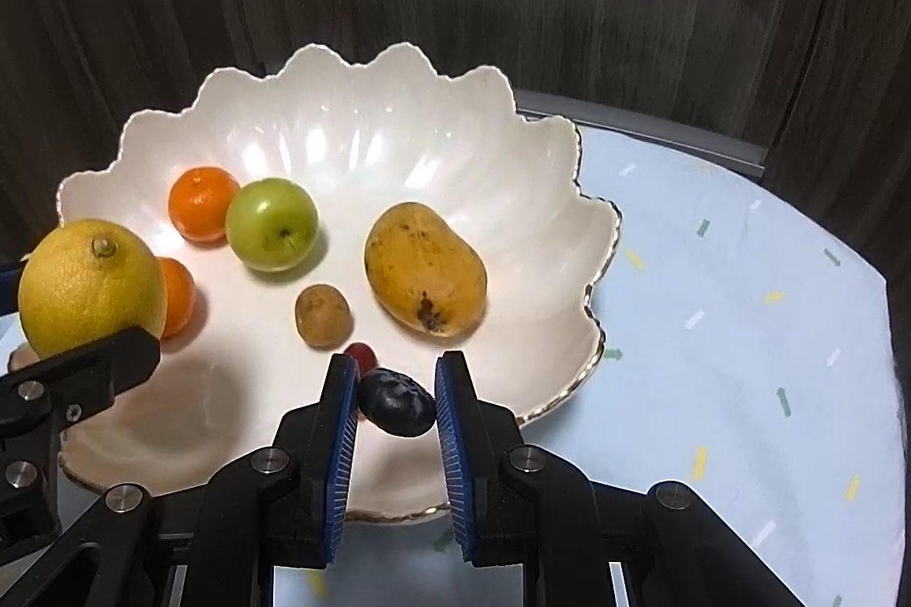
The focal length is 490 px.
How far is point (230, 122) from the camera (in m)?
0.30
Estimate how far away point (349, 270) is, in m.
0.26
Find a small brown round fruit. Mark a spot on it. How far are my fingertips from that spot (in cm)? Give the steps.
Where the fingertips would meet: pixel (398, 375), depth ≈ 12.9 cm
Small brown round fruit: pixel (323, 316), depth ≈ 21.3 cm
Forward = object depth − fingertip depth = 21.3 − 12.9 = 8.4 cm
Right of the fingertips ≈ -3.3 cm
Down from the fingertips ≈ -0.3 cm
Straight-line distance = √(forward² + right² + down²) = √(8.4² + (-3.3)² + (-0.3)²) = 9.0 cm
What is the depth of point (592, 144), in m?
0.31
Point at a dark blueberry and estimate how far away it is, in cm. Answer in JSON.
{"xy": [398, 400], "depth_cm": 11.3}
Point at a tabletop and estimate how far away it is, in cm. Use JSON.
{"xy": [742, 295], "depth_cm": 22.0}
